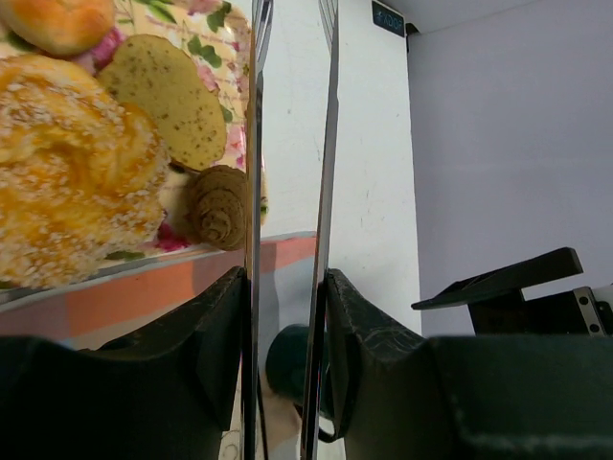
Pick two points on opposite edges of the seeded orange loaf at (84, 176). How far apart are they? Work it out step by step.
Physical span ≈ 10.8 cm
Edges: (84, 71), (84, 278)
Span in pixels = 278 - 71 = 207 px
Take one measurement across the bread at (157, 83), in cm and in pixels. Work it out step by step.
Physical span ≈ 10.8 cm
Edges: (122, 45), (223, 153)
Span in pixels = √((223 - 122)² + (153 - 45)²) = 148 px
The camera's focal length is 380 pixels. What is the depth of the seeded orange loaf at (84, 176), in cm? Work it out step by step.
Depth = focal length · physical span / span in pixels = 380 · 10.8 / 207 = 19.8 cm
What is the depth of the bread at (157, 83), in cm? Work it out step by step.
Depth = focal length · physical span / span in pixels = 380 · 10.8 / 148 = 27.7 cm
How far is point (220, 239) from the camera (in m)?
0.29
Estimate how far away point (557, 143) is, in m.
0.59
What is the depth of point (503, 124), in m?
0.63
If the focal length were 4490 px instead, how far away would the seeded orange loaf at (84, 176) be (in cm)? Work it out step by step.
Depth = focal length · physical span / span in pixels = 4490 · 10.8 / 207 = 234.3 cm
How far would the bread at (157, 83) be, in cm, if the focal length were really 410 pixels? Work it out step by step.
Depth = focal length · physical span / span in pixels = 410 · 10.8 / 148 = 29.9 cm
